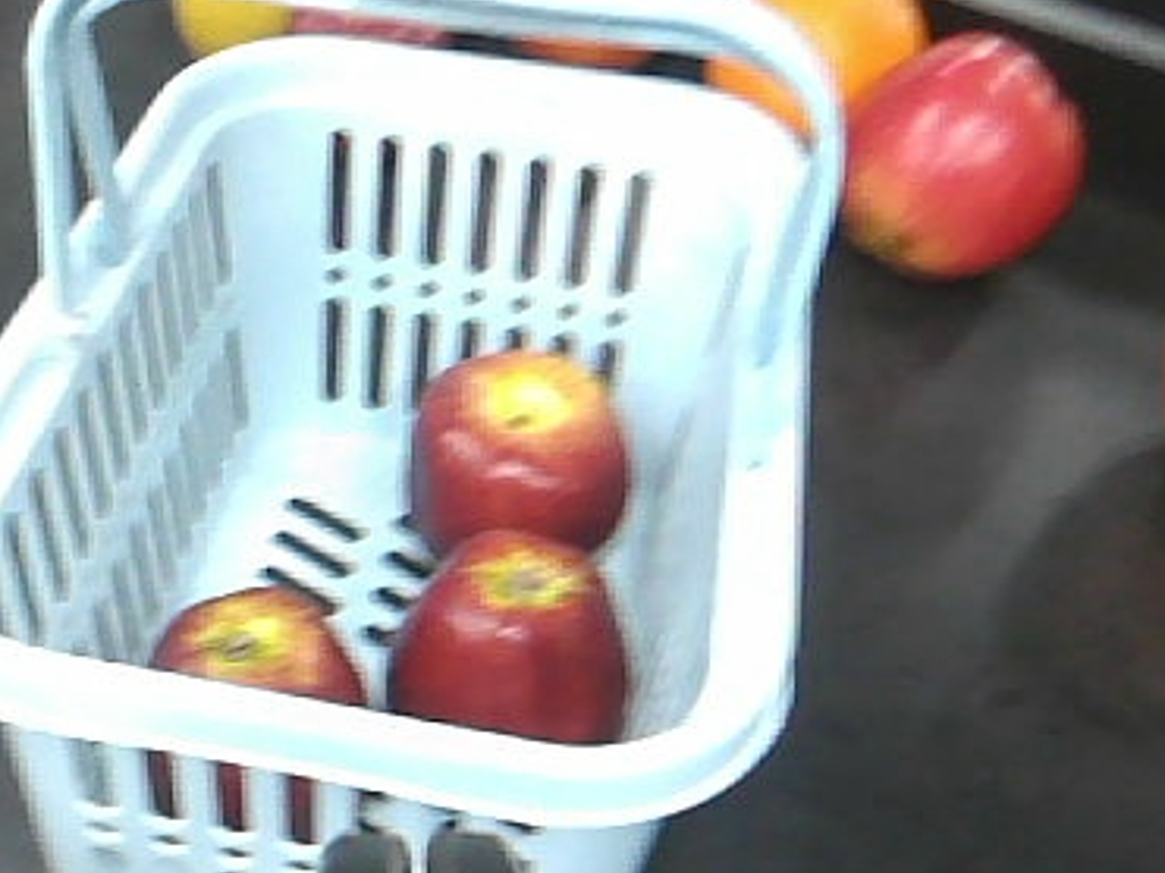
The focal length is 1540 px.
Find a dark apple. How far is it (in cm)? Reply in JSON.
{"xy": [507, 642], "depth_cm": 41.1}
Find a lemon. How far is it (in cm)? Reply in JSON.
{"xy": [215, 26], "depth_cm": 72.6}
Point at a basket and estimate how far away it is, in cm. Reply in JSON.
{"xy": [328, 218], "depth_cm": 51.4}
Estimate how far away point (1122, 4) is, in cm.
77.0
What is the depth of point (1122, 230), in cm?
71.2
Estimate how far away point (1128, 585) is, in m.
0.548
